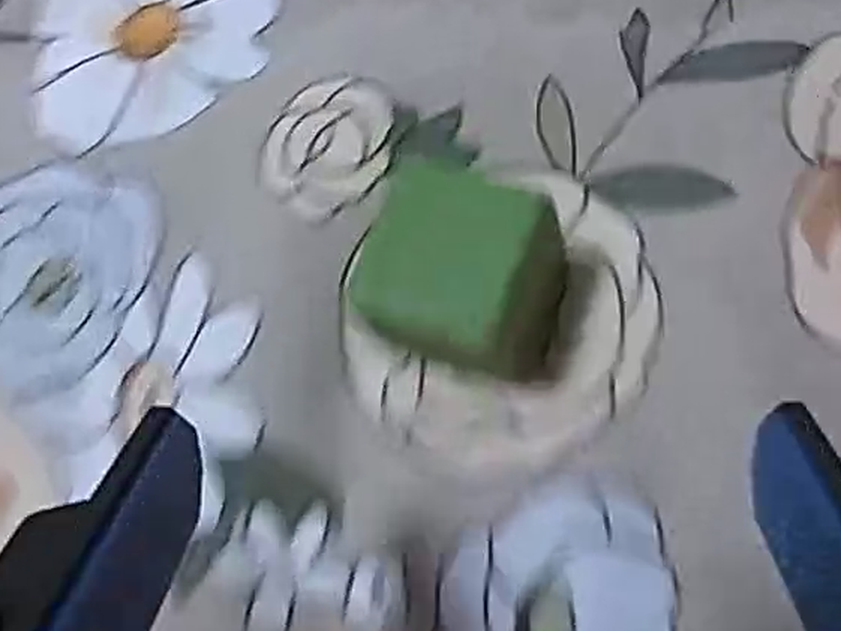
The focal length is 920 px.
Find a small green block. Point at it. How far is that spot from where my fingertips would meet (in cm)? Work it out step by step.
Where the fingertips would meet: at (479, 447), depth ≈ 12.9 cm
Small green block: at (462, 261), depth ≈ 15.7 cm
Ahead = object depth − fingertip depth = 15.7 − 12.9 = 2.8 cm
Right of the fingertips ≈ -0.3 cm
Down from the fingertips ≈ -2.5 cm
Straight-line distance = √(ahead² + right² + down²) = √(2.8² + (-0.3)² + (-2.5)²) = 3.8 cm
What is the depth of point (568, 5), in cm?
21.9
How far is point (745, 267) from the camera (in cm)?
17.7
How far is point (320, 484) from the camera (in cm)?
16.6
